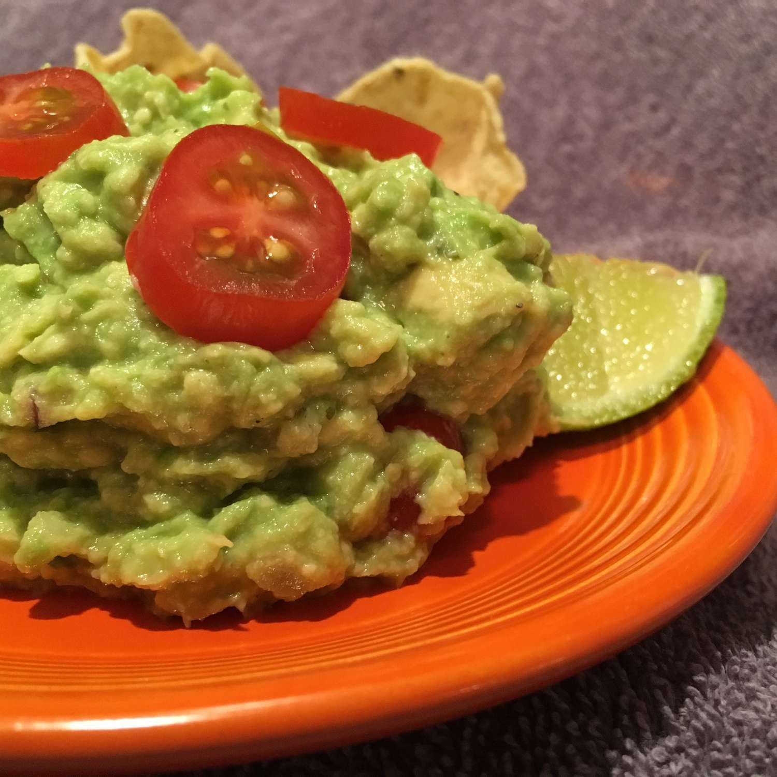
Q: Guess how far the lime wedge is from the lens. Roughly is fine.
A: About 7in
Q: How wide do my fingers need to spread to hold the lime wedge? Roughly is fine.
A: About 1in
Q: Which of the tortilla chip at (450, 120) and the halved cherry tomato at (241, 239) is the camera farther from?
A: The tortilla chip
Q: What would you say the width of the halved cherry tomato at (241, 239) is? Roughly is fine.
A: About 1in
